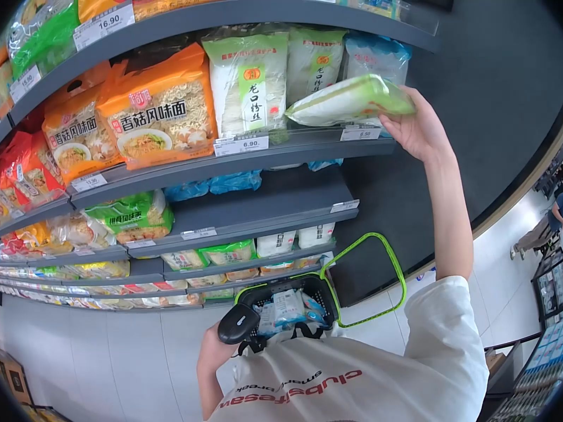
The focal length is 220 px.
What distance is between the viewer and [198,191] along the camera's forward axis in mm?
683

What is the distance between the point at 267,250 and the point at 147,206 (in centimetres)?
51.1

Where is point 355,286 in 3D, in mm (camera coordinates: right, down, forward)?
(472, 486, 1266)

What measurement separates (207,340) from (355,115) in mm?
511

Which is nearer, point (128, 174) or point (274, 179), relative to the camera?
point (128, 174)

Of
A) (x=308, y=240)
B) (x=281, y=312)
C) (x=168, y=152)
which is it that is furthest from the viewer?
(x=281, y=312)

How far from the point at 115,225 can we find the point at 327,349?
2.064 ft

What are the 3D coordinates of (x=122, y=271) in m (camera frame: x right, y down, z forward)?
(-0.737, 0.286, 0.769)

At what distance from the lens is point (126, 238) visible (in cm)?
55.3

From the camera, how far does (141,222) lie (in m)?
0.51

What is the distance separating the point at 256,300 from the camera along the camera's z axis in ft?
4.21

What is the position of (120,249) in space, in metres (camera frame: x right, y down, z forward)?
(-0.546, 0.134, 0.571)

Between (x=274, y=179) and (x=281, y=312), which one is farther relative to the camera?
(x=281, y=312)

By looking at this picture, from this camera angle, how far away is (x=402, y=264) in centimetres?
74.6

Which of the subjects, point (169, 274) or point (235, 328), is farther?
point (169, 274)

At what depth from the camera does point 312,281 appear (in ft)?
4.05

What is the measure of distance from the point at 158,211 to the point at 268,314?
98.1 cm

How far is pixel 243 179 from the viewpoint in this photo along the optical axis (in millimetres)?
690

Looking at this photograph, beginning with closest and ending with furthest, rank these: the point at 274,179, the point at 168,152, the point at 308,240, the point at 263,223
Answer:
the point at 168,152
the point at 263,223
the point at 274,179
the point at 308,240

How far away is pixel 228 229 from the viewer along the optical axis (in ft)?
2.10

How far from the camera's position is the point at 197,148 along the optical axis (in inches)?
13.95

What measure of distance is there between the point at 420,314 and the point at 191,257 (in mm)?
771

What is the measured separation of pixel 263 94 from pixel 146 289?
116.0 centimetres
